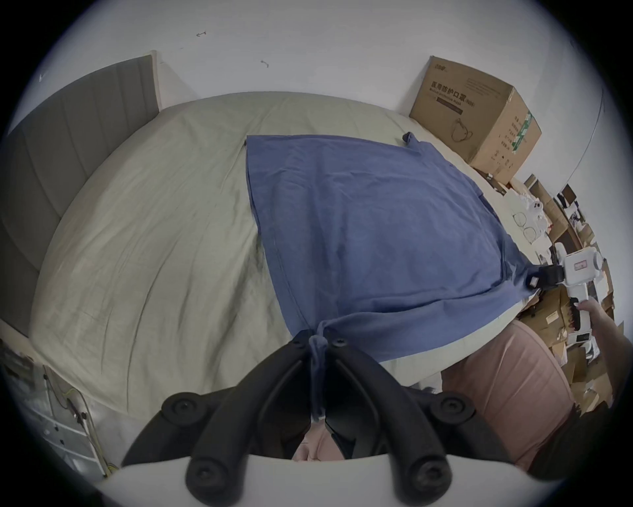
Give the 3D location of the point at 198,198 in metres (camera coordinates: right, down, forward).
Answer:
(-0.170, -0.080, 0.229)

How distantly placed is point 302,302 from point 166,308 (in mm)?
142

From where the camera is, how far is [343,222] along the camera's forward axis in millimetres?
235

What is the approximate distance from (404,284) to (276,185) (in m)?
0.217

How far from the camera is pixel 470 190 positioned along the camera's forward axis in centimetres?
38.6

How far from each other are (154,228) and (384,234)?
1.036 feet

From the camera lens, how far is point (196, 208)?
0.717ft

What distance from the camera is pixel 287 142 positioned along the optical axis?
338 millimetres

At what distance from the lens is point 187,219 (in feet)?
0.679

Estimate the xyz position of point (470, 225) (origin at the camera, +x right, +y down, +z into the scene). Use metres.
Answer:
(0.320, -0.060, 0.303)

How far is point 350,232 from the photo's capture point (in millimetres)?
229

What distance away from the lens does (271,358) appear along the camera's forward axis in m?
0.076

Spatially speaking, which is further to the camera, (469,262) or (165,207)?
(469,262)

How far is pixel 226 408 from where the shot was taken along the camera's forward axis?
43mm

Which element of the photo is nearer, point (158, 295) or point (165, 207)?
point (158, 295)

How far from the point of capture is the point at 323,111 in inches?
21.44

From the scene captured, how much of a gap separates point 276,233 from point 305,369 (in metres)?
0.160

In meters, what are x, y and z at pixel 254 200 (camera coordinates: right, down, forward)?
(-0.084, -0.072, 0.238)

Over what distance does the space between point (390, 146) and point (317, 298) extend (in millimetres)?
438

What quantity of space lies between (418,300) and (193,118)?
30.67 inches

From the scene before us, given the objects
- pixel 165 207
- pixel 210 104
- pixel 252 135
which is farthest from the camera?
pixel 210 104

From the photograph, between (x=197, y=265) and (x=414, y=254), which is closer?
(x=197, y=265)

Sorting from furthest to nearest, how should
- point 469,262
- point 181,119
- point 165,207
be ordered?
1. point 181,119
2. point 469,262
3. point 165,207
